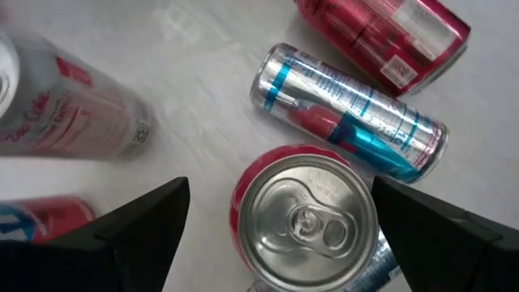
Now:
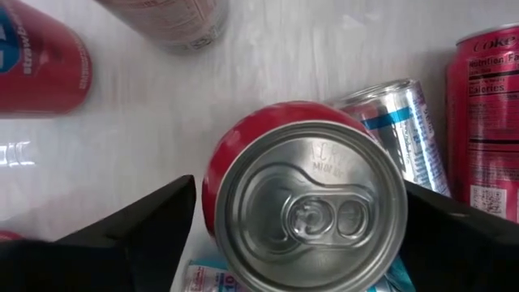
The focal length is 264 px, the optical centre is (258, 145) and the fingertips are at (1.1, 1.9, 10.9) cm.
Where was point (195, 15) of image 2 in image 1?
[115, 120]
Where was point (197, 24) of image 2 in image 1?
[123, 125]
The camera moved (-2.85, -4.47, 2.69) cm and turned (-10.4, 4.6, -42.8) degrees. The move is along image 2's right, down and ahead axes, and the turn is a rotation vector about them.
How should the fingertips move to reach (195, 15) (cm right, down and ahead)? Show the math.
In image 1: (115, 120)
Lens distortion: small
Corrected for the turn = (115, 120) rotated by (10.4, -4.6, 42.8) degrees = (158, -39)
Shift in y = -39 - 15 = -54 px
Pixels from centre = -39 - 145 = -184 px
Depth = (focal length · move down - pixels from centre · move ahead) / shift = (264 · (-4.47) - (-184) · 2.69) / (-54) = (-1180.08 - (-494.96)) / (-54) = -685.12 / (-54) = 12.7 cm
Right of the camera = (x - centre x) · depth / focal length = (195 - 258) · 12.7 / 264 = -3.0 cm
Down from the camera = (y - centre y) · depth / focal length = (15 - 145) · 12.7 / 264 = -6.3 cm
Offset = (right, down, depth) - fingertips = (-3.0, -6.3, 12.7) - (1.1, 1.9, 10.9) = (-4.1, -8.2, 1.8) cm
Would the fingertips close on that exact spot? no
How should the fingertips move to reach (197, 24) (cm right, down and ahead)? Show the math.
In image 1: (123, 125)
Lens distortion: small
Corrected for the turn = (123, 125) rotated by (10.4, -4.6, 42.8) degrees = (161, -27)
Shift in y = -27 - 24 = -51 px
Pixels from centre = -27 - 145 = -172 px
Depth = (focal length · move down - pixels from centre · move ahead) / shift = (264 · (-4.47) - (-172) · 2.69) / (-51) = (-1180.08 - (-462.68)) / (-51) = -717.4 / (-51) = 14.1 cm
Right of the camera = (x - centre x) · depth / focal length = (197 - 258) · 14.1 / 264 = -3.3 cm
Down from the camera = (y - centre y) · depth / focal length = (24 - 145) · 14.1 / 264 = -6.5 cm
Offset = (right, down, depth) - fingertips = (-3.3, -6.5, 14.1) - (1.1, 1.9, 10.9) = (-4.4, -8.4, 3.2) cm
Would the fingertips close on that exact spot? no
